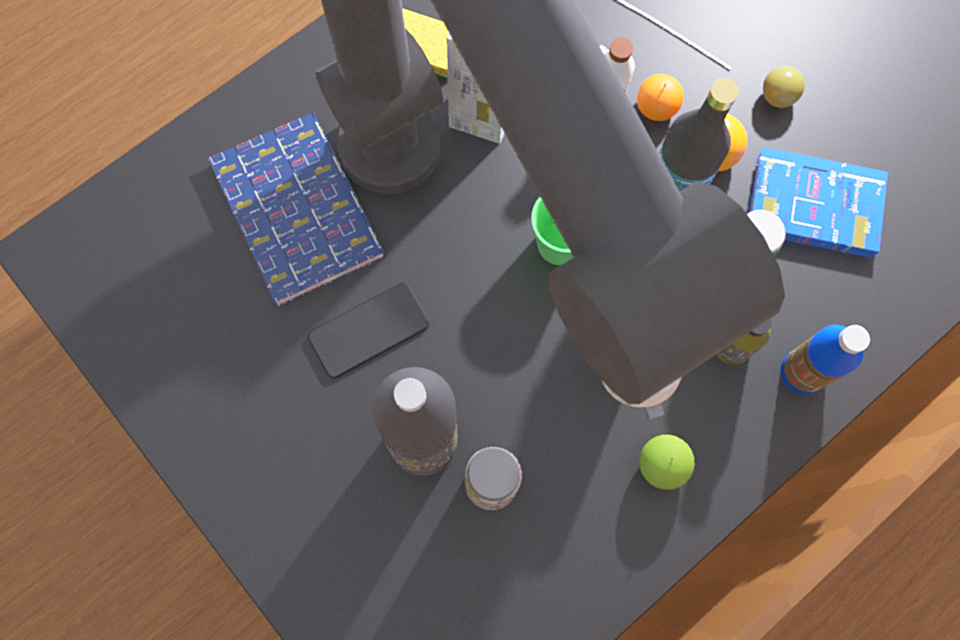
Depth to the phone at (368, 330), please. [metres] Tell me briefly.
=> Its depth is about 1.25m.
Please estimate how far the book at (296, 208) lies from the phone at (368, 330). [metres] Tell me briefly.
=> It's about 0.20m.
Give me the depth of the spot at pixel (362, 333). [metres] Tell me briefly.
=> The spot at pixel (362, 333) sits about 1.25m away.
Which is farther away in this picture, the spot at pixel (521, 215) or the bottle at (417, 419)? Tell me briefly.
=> The spot at pixel (521, 215) is further away.
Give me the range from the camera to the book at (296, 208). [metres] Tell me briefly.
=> Approximately 1.28m.
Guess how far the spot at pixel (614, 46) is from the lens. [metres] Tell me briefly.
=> 1.22m or so.
